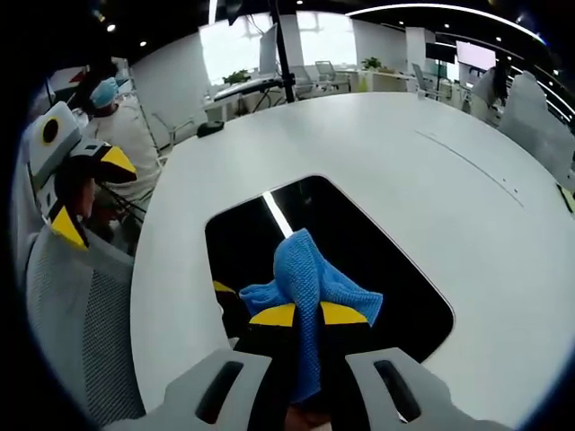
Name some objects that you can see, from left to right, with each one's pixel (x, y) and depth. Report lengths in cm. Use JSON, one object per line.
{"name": "mesh office chair", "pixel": [172, 130], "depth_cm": 170.5}
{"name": "black computer mouse", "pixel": [206, 128], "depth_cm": 50.0}
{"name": "green potted plant", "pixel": [240, 76], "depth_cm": 200.0}
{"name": "black glossy tablet", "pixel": [243, 241], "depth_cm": 18.9}
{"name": "mesh office chair", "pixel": [304, 87], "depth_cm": 237.3}
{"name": "mesh office chair", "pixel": [327, 73], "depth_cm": 293.8}
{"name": "white desk", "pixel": [375, 81], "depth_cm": 264.3}

